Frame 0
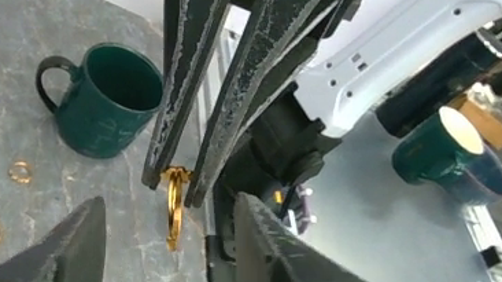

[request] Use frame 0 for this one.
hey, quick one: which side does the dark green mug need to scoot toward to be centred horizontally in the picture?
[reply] right
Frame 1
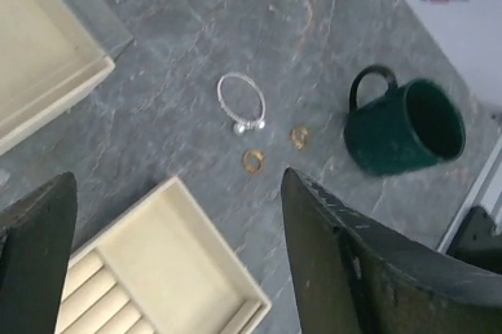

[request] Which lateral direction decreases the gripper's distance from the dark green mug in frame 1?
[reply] right
